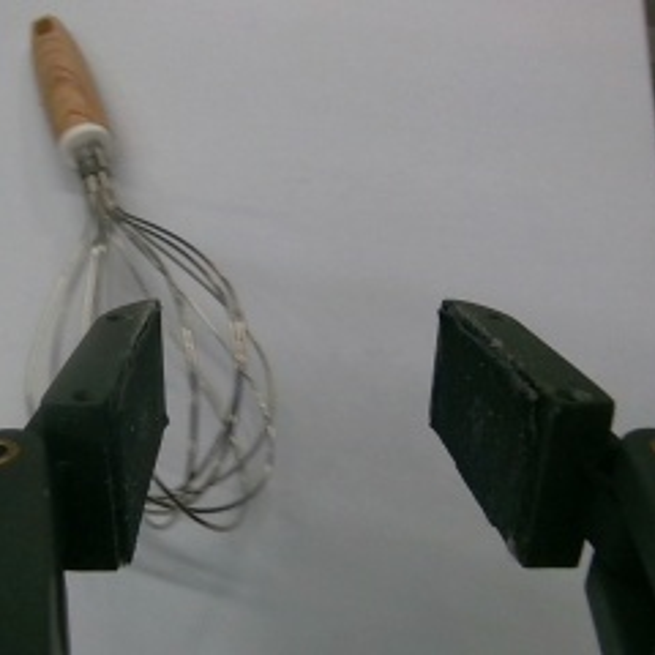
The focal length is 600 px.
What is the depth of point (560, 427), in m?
0.073
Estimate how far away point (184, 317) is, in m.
0.188
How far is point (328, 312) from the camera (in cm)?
18.4
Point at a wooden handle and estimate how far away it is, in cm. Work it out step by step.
Pixel: (69, 91)
Edges: (38, 84), (87, 69)
Span in pixels = sqrt((87 - 38)^2 + (84 - 69)^2) = 51 px
Real span ≈ 2.1 cm
Depth = focal length * real span / span in pixels = 600 * 2.1 / 51 = 24.7 cm
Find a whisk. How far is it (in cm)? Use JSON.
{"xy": [225, 418], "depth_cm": 16.5}
